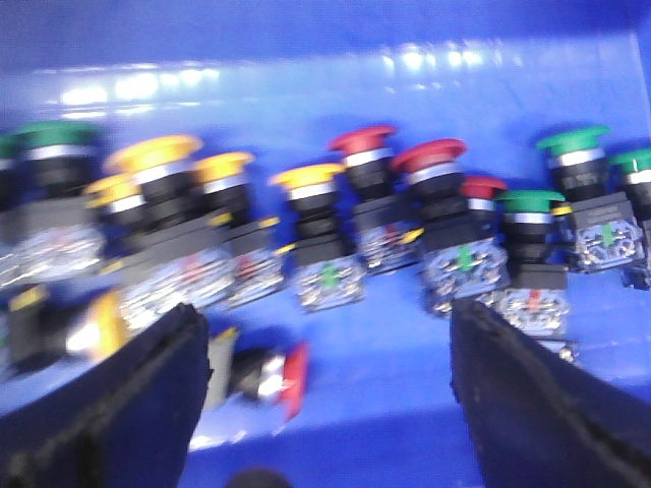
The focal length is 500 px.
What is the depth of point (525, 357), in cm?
8.6
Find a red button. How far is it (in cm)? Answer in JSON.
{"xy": [478, 187], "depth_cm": 26.5}
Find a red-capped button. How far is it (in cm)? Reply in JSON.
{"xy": [364, 139], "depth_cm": 26.4}
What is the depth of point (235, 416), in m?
0.272
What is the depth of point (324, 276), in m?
0.258
